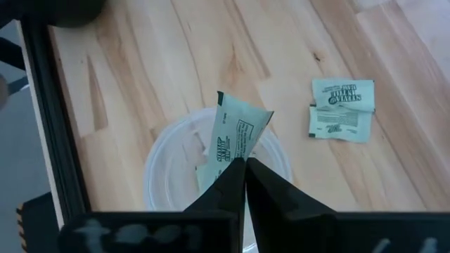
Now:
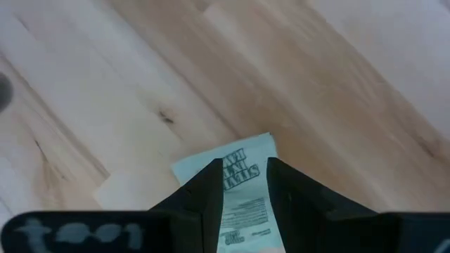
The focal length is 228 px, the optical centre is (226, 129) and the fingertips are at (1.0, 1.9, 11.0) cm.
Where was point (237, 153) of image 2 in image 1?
[351, 85]
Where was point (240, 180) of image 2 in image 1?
[349, 100]
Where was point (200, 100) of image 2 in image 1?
[339, 54]
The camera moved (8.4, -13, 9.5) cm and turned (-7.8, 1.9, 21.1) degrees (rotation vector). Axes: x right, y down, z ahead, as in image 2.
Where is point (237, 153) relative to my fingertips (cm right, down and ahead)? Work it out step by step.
In image 1: (351, 85)
Lens distortion: small
Corrected for the turn = (351, 85) rotated by (7.8, -1.9, -21.1) degrees = (317, 11)
Disparity in y = 11 - 153 = -142 px
Pixels from centre = 11 - 129 = -118 px
Depth = (focal length * move down - pixels from centre * move ahead) / disparity = (228 * (-13) - (-118) * 9.5) / (-142) = (-2964 - (-1121)) / (-142) = -1843 / (-142) = 13.0 cm
Right of the camera = (x - centre x) * depth / focal length = (237 - 226) * 13.0 / 228 = 0.6 cm
Down from the camera = (y - centre y) * depth / focal length = (153 - 129) * 13.0 / 228 = 1.4 cm
Offset = (right, down, depth) - fingertips = (0.6, 1.4, 13.0) - (1.0, 1.9, 11.0) = (-0.4, -0.5, 2.0) cm
Would closing now pinch that exact spot? no
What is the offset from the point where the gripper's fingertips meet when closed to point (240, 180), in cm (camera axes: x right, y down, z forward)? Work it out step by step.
In image 1: (349, 100)
Lens distortion: small
Corrected for the turn = (349, 100) rotated by (7.8, -1.9, -21.1) degrees = (320, 27)
Disparity in y = 27 - 180 = -153 px
Pixels from centre = 27 - 129 = -102 px
Depth = (focal length * move down - pixels from centre * move ahead) / disparity = (228 * (-13) - (-102) * 9.5) / (-153) = (-2964 - (-969)) / (-153) = -1995 / (-153) = 13.0 cm
Right of the camera = (x - centre x) * depth / focal length = (240 - 226) * 13.0 / 228 = 0.8 cm
Down from the camera = (y - centre y) * depth / focal length = (180 - 129) * 13.0 / 228 = 2.9 cm
Offset = (right, down, depth) - fingertips = (0.8, 2.9, 13.0) - (1.0, 1.9, 11.0) = (-0.2, 1.0, 2.0) cm
Would closing now pinch that exact spot? no
